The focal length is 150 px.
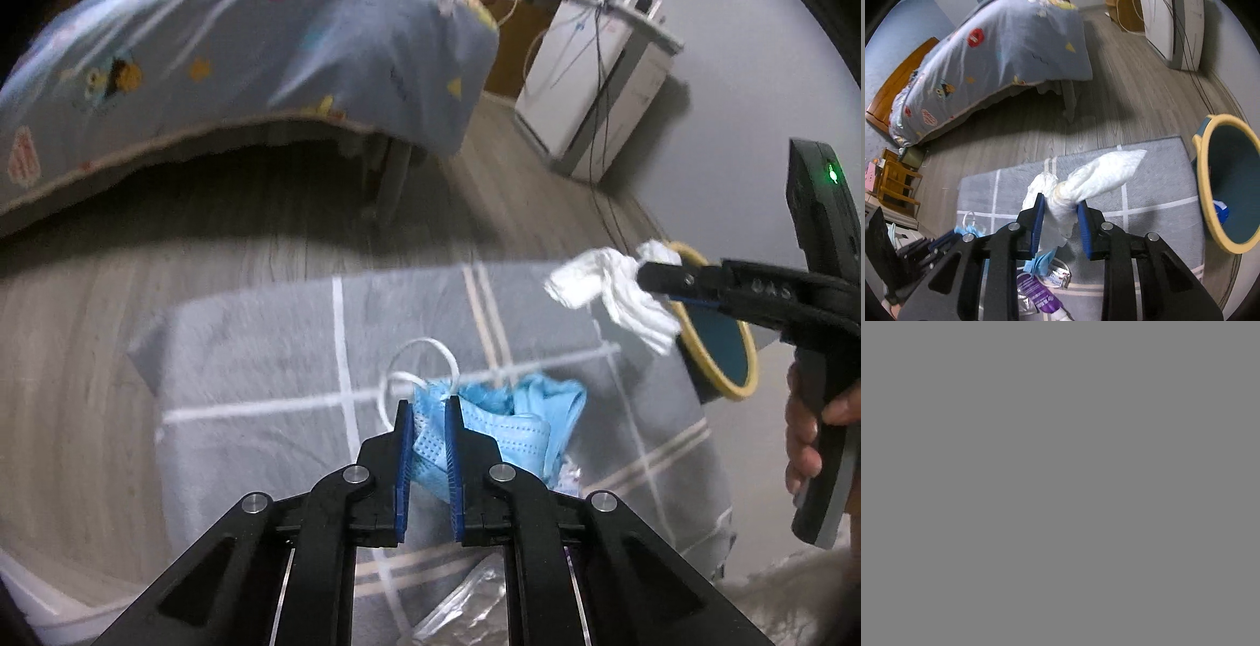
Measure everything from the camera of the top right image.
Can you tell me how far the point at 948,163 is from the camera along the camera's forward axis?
0.826 metres

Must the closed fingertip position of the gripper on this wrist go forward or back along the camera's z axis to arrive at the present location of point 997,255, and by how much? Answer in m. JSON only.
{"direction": "back", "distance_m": 0.075}

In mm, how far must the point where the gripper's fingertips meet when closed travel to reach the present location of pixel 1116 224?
121

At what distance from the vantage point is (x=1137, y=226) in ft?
0.613

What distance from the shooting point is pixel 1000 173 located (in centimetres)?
31.1

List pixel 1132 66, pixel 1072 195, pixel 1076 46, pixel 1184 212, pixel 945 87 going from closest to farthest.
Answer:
pixel 1072 195 → pixel 1184 212 → pixel 1076 46 → pixel 945 87 → pixel 1132 66

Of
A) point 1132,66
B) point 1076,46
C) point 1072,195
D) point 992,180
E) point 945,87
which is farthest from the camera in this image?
point 1132,66

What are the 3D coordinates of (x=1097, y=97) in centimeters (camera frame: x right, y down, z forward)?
(16.3, -28.2, 61.2)

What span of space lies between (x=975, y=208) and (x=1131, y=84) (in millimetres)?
756

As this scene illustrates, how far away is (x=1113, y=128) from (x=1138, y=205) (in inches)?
15.19

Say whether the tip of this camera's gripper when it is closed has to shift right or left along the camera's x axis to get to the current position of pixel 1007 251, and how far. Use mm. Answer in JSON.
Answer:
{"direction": "left", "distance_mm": 25}

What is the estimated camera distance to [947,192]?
2.345ft

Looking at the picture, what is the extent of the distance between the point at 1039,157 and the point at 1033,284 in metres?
0.460

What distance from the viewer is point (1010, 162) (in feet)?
2.049

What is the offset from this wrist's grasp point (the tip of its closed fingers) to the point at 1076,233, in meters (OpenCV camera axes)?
(0.024, 0.075, 0.087)

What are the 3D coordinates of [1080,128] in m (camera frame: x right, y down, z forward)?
(0.078, -0.128, 0.572)

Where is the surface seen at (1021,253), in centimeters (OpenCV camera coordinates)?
(-1.9, 4.5, 6.2)

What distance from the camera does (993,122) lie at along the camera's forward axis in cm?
79.3

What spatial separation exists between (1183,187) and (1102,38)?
1.231 meters

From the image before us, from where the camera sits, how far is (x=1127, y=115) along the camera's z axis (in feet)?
1.737

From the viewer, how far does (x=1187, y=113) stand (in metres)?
0.438

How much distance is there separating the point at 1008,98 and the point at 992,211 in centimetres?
76.5

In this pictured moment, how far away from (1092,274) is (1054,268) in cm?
6.0

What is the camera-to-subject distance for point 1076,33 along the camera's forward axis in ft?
1.031

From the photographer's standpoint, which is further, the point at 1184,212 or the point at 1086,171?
the point at 1184,212

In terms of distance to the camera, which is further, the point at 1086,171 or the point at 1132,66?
the point at 1132,66

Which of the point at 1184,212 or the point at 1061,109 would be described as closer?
the point at 1184,212
